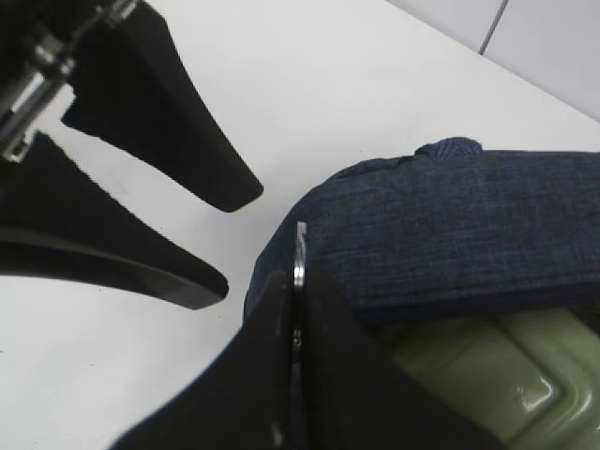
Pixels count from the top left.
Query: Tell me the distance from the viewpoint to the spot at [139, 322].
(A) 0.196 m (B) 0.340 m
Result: (B) 0.340 m
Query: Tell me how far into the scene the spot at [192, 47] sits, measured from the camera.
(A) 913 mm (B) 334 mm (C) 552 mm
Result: (C) 552 mm
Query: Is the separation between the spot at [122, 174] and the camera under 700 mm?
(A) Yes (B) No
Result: (A) Yes
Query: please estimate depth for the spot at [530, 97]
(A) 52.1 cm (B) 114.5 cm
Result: (A) 52.1 cm
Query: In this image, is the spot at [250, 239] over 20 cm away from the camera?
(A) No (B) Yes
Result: (B) Yes
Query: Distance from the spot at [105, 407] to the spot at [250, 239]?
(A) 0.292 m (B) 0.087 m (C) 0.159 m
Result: (C) 0.159 m
